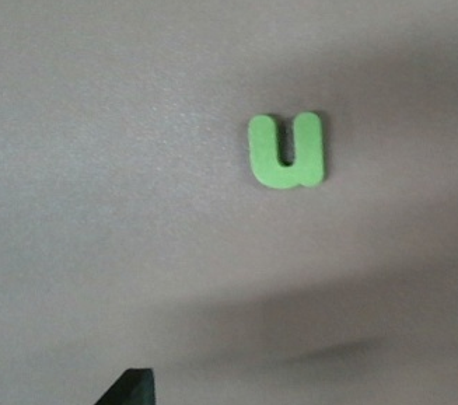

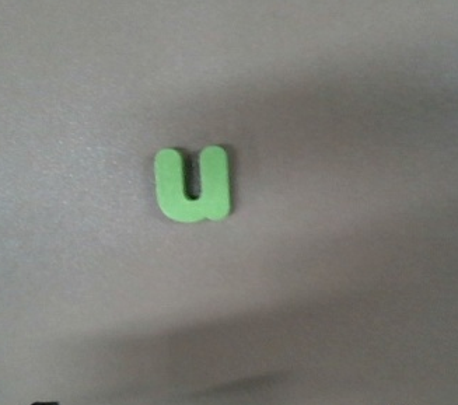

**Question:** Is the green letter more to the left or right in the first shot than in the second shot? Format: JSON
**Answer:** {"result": "right"}

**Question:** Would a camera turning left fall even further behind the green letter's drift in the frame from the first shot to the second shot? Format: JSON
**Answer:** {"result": "no"}

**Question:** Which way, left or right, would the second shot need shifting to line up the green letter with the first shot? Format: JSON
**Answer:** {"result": "right"}

